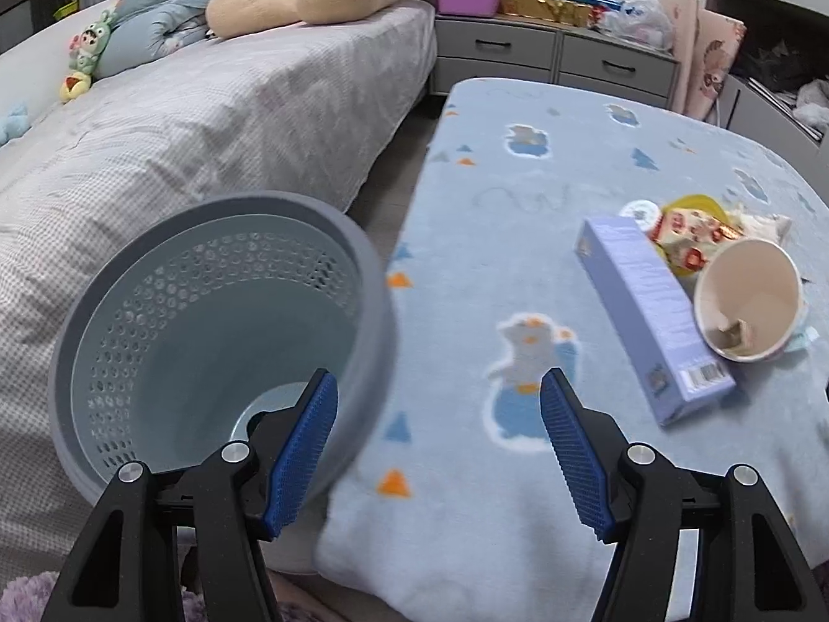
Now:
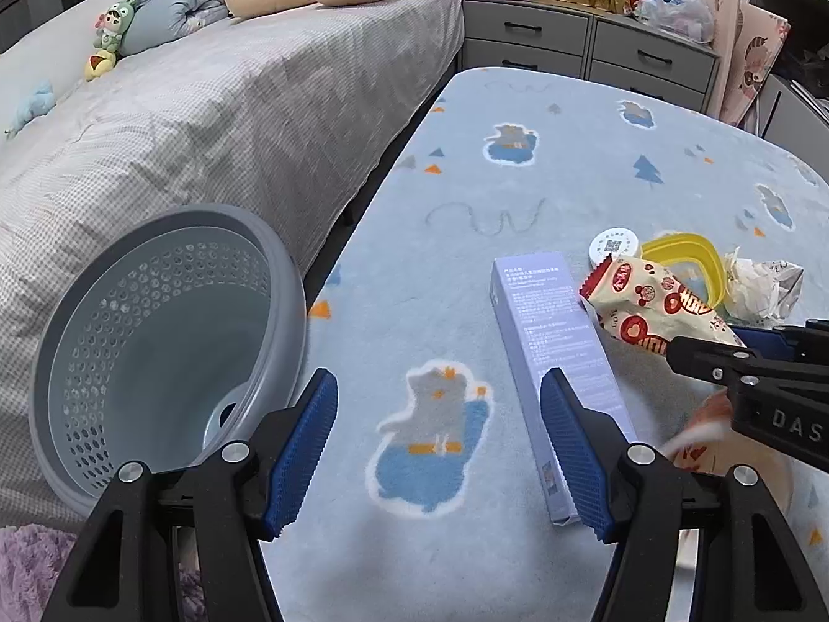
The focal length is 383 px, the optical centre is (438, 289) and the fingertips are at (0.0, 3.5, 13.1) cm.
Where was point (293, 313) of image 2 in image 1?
[382, 282]
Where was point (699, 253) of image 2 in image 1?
[712, 211]
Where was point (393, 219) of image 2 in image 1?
[445, 202]
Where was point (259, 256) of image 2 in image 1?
[320, 238]
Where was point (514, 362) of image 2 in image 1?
[609, 299]
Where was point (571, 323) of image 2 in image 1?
[654, 264]
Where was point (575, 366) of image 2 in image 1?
[663, 293]
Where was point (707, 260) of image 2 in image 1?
[719, 216]
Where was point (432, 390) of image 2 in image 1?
[524, 338]
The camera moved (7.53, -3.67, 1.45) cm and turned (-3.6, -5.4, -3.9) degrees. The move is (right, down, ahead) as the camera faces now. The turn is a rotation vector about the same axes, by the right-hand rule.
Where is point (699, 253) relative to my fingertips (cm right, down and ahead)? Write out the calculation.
In image 1: (712, 211)
Lens distortion: too large to triangulate
Depth ≈ 22.1 cm
Right of the camera ≈ 18.2 cm
Down from the camera ≈ -2.5 cm
From the fingertips = (right, down, depth) − fingertips = (18.2, -2.5, 22.1) − (0.0, 3.5, 13.1) = (18.2, -6.0, 9.0) cm
Between the fingers? no
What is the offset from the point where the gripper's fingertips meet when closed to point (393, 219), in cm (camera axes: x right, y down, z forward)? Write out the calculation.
In image 1: (445, 202)
Lens distortion: small
With the camera's turn undone = (445, 202) rotated by (3.6, 5.4, 3.9) degrees = (489, 178)
Parallax in x = 489 − 393 = 96 px
Pixels from centre = 489 − 438 = 51 px
Depth = (focal length × move right − pixels from centre × move ahead) / parallax = (383 × 7.53 − 51 × 1.45) / 96 = (2883.99 − 73.95) / 96 = 2810.04 / 96 = 29.3 cm
Right of the camera ≈ -3.5 cm
Down from the camera ≈ -5.5 cm
From the fingertips = (right, down, depth) − fingertips = (-3.5, -5.5, 29.3) − (0.0, 3.5, 13.1) = (-3.5, -9.0, 16.2) cm
Between the fingers? no
